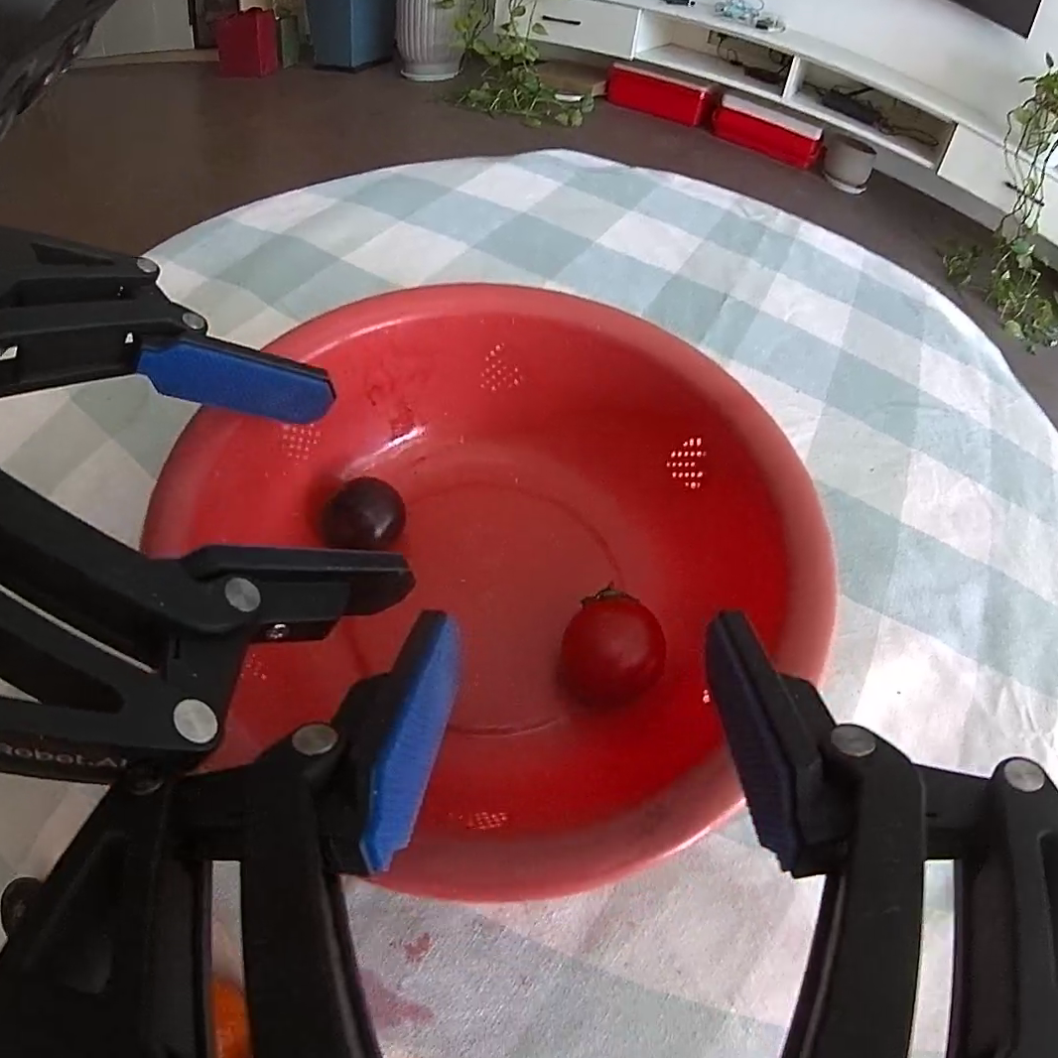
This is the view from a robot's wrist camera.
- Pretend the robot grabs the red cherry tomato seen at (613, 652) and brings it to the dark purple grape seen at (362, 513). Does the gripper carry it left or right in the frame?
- left
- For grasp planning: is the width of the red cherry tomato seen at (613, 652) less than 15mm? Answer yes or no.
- no
